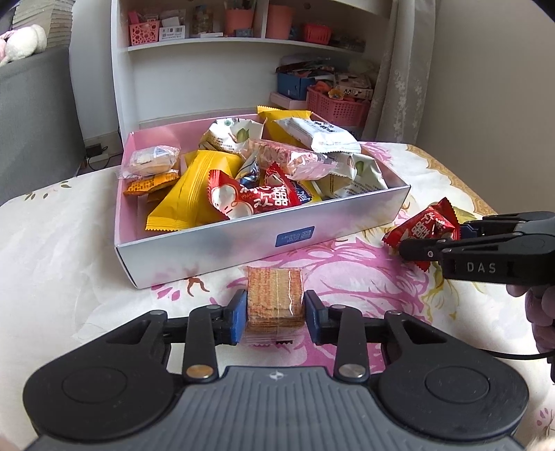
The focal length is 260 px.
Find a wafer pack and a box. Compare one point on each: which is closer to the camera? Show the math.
Wafer pack: pixel (275, 298), depth ~ 14.4 cm
Box: pixel (243, 239), depth ~ 17.5 cm
Compare the depths: 14.4 < 17.5
Answer: wafer pack
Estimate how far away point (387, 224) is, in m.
0.246
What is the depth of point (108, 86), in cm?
71.4
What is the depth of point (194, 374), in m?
0.058
